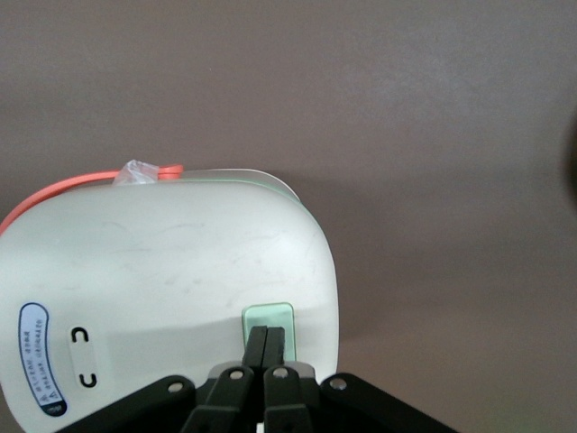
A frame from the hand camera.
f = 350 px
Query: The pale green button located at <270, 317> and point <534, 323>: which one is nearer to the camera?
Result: the pale green button located at <270, 317>
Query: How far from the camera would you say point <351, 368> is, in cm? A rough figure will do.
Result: 39 cm
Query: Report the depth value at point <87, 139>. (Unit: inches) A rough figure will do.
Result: 13 in
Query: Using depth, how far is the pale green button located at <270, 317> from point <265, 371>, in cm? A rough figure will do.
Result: 6 cm
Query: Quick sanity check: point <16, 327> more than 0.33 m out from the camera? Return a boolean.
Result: false
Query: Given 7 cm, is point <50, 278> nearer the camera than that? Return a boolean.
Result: false
